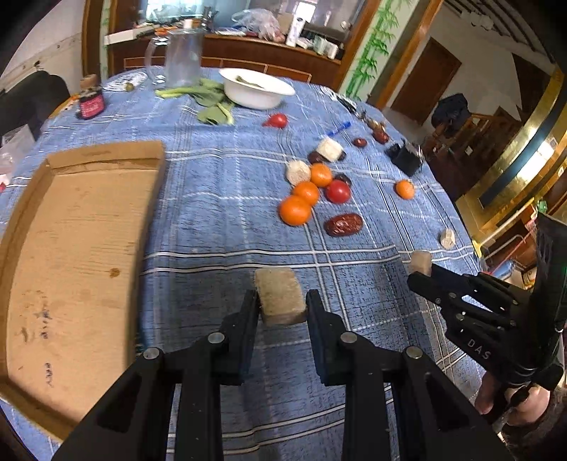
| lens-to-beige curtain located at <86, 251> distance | No beige curtain in view |
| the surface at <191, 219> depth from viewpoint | 20 centimeters |
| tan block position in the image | <280, 296> |
